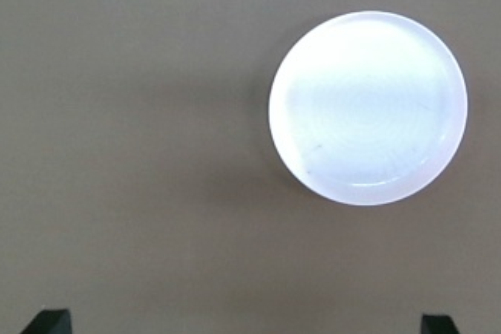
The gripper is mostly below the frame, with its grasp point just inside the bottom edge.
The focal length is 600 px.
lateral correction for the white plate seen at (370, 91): right
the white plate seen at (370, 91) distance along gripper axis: 16 inches
